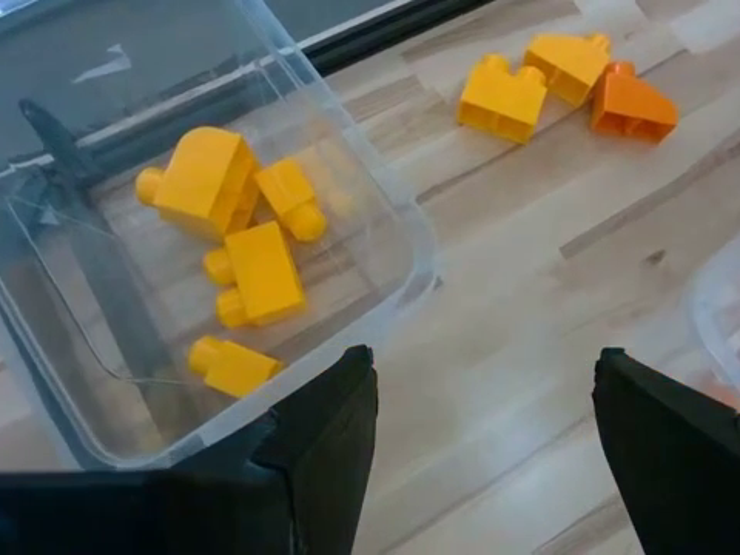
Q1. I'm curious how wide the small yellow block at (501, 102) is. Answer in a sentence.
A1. The estimated width of the small yellow block at (501, 102) is 6.2 centimetres.

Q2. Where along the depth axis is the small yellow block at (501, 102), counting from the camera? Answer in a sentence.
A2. The small yellow block at (501, 102) is at a depth of 39.7 centimetres.

